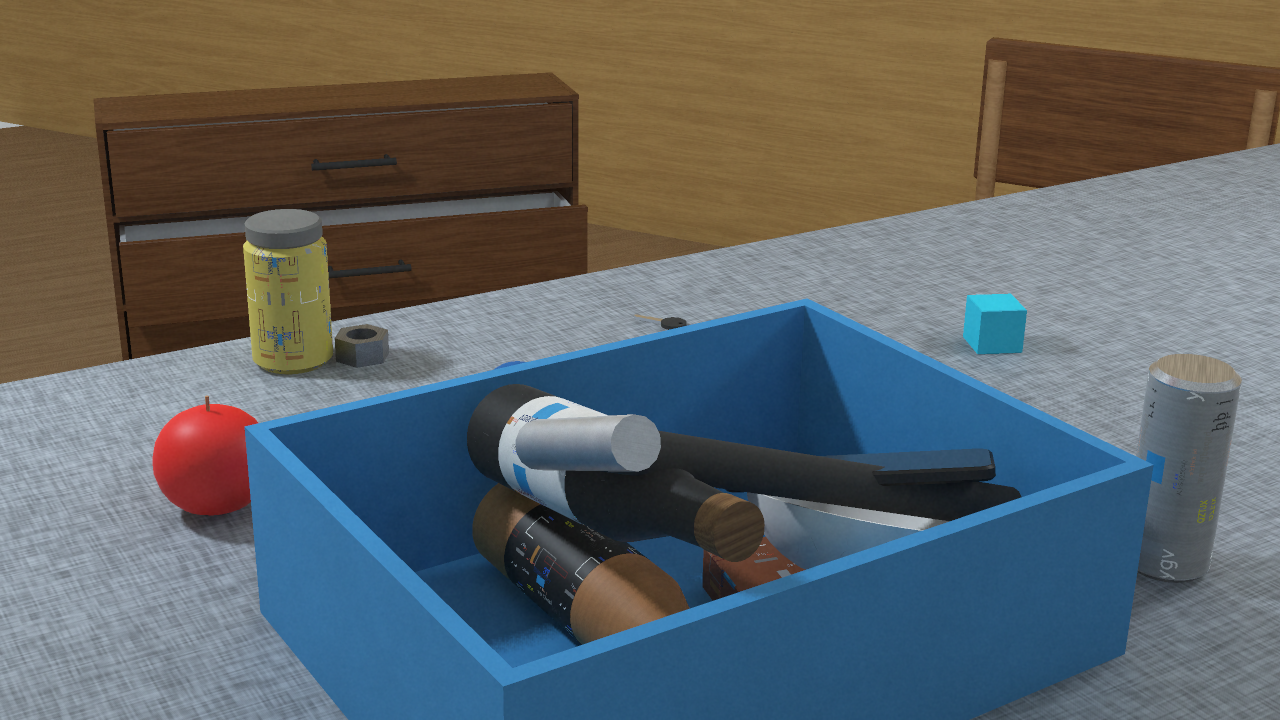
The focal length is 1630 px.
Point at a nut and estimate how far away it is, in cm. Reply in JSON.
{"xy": [362, 345], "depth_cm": 129.1}
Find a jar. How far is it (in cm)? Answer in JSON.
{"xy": [288, 291], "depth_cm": 124.9}
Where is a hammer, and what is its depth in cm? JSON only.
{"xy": [740, 467], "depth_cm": 84.3}
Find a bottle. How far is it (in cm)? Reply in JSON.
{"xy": [608, 492], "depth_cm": 83.2}
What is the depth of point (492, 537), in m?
0.961
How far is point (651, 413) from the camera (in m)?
1.057
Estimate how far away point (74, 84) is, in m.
5.017
